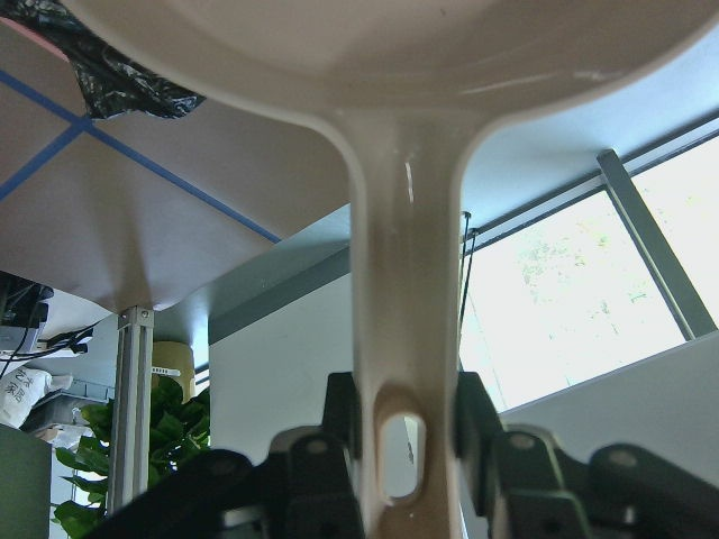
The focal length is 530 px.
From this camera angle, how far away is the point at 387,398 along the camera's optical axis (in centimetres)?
14.9

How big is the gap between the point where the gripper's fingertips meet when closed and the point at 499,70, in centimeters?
11.5

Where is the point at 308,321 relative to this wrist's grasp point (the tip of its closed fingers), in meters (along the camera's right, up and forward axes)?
(-0.246, -0.170, 1.895)

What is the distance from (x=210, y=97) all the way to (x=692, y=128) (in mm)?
2064

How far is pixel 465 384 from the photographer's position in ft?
0.468

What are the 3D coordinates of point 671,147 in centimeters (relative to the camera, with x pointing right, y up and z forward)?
(105.4, 42.1, 182.2)

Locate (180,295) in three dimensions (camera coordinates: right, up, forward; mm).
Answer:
(-241, -35, 673)

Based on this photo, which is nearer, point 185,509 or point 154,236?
point 185,509

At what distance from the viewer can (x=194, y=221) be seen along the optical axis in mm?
549

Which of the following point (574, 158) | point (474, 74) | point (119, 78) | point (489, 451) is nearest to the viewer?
point (489, 451)

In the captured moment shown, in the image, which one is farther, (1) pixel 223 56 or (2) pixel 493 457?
(1) pixel 223 56

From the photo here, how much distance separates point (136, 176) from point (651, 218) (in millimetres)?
1815

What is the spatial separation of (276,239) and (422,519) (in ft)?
1.569

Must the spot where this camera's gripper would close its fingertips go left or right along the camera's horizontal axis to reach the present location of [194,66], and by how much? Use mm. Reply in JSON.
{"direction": "left", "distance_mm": 60}

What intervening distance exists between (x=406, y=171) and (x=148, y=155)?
0.384m

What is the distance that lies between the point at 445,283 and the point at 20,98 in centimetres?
39.7

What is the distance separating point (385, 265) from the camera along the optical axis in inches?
5.79

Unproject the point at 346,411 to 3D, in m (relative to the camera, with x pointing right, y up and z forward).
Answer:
(-0.005, -0.035, 0.128)

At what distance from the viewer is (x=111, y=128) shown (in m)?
0.431

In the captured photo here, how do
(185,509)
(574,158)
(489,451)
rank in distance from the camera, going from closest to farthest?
(185,509) → (489,451) → (574,158)

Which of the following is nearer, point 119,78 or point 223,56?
point 223,56

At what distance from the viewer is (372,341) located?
5.86 inches

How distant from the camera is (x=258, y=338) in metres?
2.180

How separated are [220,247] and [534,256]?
1.737 metres

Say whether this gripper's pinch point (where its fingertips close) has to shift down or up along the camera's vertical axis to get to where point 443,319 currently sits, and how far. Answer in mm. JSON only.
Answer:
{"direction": "up", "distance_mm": 24}

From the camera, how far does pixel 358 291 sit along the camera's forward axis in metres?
0.149

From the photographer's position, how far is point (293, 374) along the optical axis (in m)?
2.003
